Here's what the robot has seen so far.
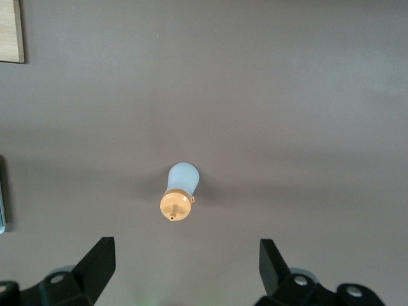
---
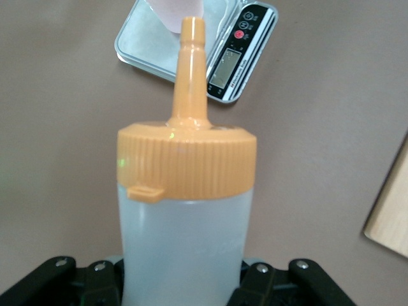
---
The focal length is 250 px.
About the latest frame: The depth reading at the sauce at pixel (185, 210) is 0.074 meters.
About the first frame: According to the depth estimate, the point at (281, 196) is 0.583 meters from the camera.
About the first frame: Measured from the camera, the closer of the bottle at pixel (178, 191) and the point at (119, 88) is the bottle at pixel (178, 191).
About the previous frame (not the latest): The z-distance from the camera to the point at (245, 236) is 0.611 meters.
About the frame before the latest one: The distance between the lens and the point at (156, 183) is 0.580 meters.
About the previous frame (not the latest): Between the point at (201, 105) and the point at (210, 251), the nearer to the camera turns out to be the point at (201, 105).
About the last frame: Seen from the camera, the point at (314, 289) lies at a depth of 0.089 meters.
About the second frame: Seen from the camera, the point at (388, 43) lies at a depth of 0.308 meters.
